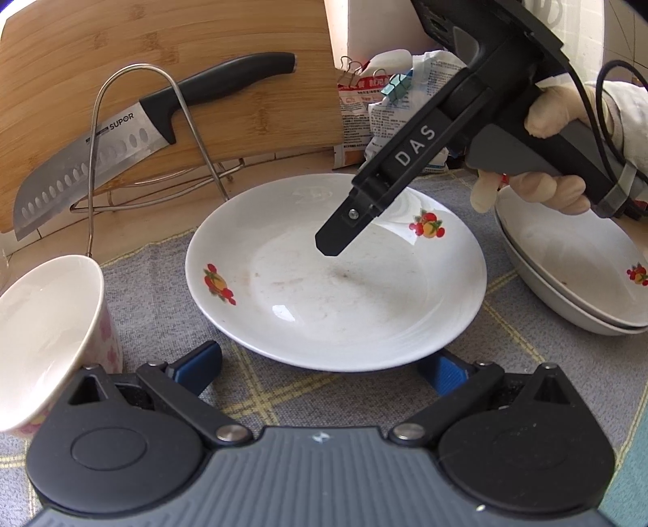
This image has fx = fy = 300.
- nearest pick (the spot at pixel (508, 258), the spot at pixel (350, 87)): spot at pixel (508, 258)
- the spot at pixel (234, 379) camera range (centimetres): 14.2
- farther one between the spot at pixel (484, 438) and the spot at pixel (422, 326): spot at pixel (422, 326)
